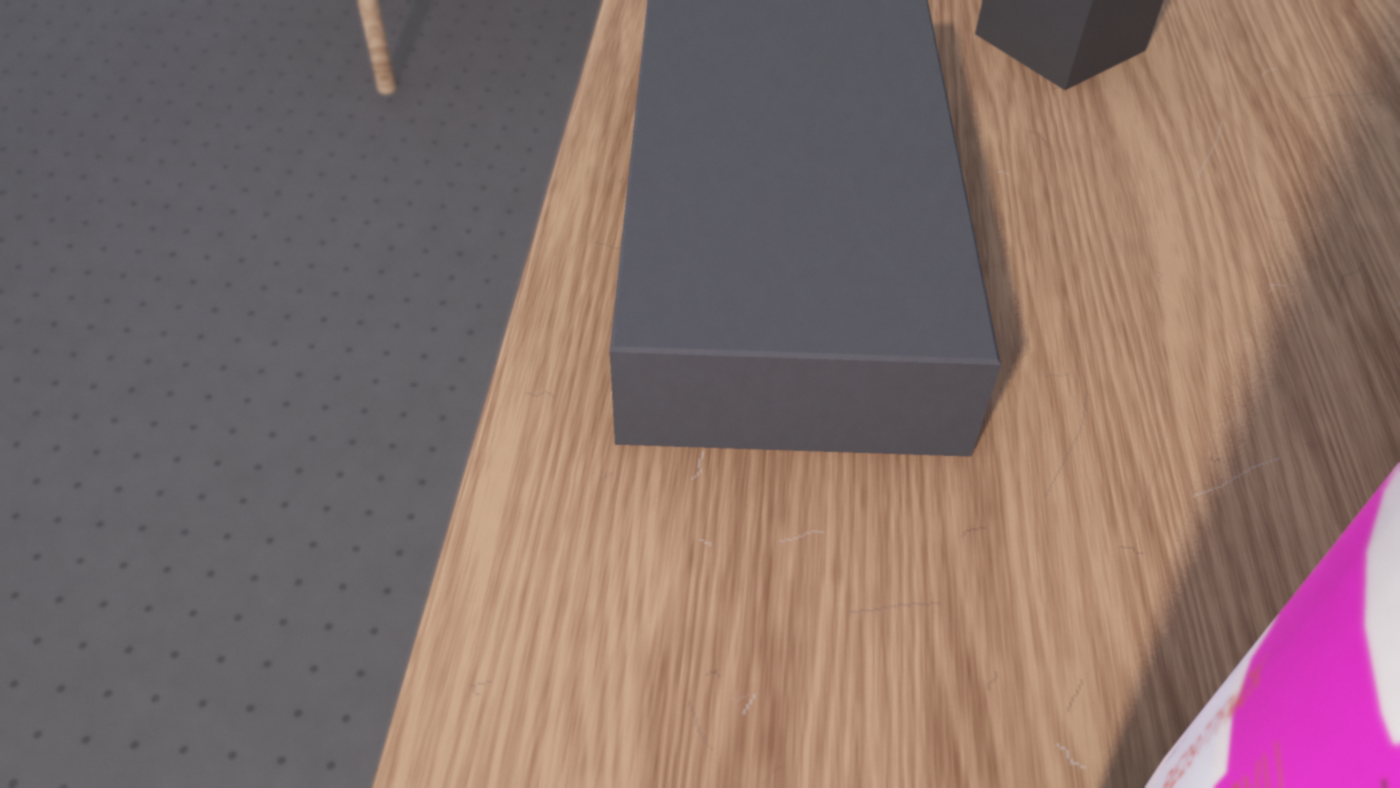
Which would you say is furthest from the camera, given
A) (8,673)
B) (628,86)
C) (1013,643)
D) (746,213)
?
(8,673)

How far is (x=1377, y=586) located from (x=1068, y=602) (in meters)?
0.132

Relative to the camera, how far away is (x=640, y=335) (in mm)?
223

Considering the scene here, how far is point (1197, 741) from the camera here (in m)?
0.132

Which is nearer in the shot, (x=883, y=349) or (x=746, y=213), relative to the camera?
(x=883, y=349)

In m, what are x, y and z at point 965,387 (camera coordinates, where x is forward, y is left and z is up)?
(0.226, -0.053, 0.001)

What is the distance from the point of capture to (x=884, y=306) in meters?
0.230

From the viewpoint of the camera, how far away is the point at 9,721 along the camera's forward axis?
1.105 meters

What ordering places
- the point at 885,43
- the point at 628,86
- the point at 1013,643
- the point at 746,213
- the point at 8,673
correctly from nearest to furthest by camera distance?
the point at 1013,643
the point at 746,213
the point at 885,43
the point at 628,86
the point at 8,673

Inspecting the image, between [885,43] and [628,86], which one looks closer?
[885,43]

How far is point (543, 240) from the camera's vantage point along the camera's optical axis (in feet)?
0.940

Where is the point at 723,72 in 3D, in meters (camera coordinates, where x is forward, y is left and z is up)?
(0.283, -0.006, 0.080)

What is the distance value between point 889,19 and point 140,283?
144.3cm

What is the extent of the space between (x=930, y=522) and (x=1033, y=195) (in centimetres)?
11.3

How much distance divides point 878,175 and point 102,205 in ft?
5.346

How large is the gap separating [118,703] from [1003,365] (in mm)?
1115

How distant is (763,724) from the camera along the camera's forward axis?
0.203 m

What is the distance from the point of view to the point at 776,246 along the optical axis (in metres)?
0.241

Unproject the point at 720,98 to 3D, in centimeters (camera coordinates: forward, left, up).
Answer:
(27.6, -0.5, 7.2)

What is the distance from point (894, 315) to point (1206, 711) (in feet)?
0.356

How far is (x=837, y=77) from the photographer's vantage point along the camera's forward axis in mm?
283

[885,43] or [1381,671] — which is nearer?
[1381,671]

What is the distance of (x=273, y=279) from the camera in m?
1.517
